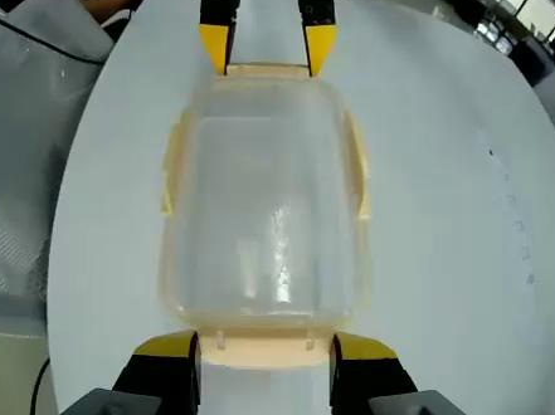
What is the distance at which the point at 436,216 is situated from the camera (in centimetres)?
26.2

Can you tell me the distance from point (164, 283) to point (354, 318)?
0.164m

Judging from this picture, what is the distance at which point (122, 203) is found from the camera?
0.729ft

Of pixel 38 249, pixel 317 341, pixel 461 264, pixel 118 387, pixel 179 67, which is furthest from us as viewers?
pixel 179 67

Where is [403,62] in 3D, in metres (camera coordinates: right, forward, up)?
(0.218, 0.372, 0.249)

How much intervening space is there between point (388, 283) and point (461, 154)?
231mm

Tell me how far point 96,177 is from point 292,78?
0.699 feet

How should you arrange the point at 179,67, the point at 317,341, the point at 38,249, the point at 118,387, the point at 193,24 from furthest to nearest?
1. the point at 193,24
2. the point at 179,67
3. the point at 38,249
4. the point at 317,341
5. the point at 118,387

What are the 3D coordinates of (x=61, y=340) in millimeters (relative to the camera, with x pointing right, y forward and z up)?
(-200, 164, -123)

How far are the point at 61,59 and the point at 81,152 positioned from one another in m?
0.165

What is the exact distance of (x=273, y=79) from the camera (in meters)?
0.185

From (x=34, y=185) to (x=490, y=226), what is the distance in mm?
571

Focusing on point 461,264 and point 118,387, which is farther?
point 461,264

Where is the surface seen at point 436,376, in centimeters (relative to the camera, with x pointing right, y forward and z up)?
(16.6, 19.5, -16.9)

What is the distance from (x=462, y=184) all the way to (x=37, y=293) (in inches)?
19.91

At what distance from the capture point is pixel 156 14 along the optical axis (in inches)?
13.97

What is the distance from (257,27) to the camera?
13.78 inches

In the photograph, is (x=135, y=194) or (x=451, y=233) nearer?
(x=135, y=194)

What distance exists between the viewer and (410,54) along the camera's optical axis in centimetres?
39.0

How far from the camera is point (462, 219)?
26.7 cm

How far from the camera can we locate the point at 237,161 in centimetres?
21.4

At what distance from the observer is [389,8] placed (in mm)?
483

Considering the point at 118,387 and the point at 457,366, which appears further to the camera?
the point at 457,366
